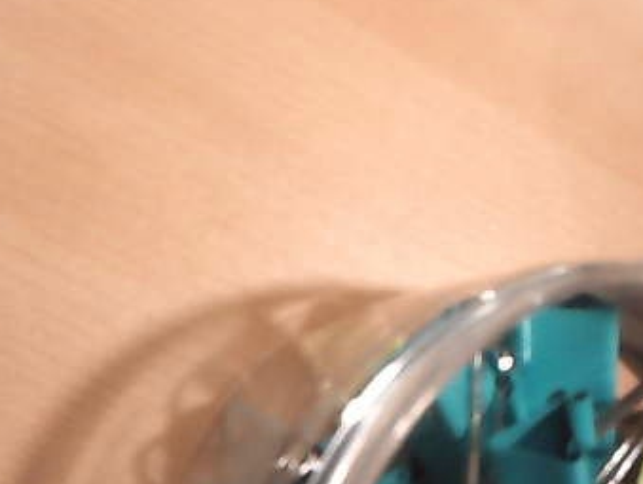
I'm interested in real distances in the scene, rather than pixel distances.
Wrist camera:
distance from the point at (x=238, y=156) to the point at (x=63, y=452) is roughly 2 inches
distance from the point at (x=604, y=93) to the point at (x=220, y=21) is roughly 3 inches
distance from the point at (x=431, y=162) to the point at (x=609, y=38) is roughly 2 inches
From the viewpoint of this photo, the point at (x=431, y=162) is 6 inches away.
In this image, the depth of the point at (x=604, y=93) is roughly 7 inches.
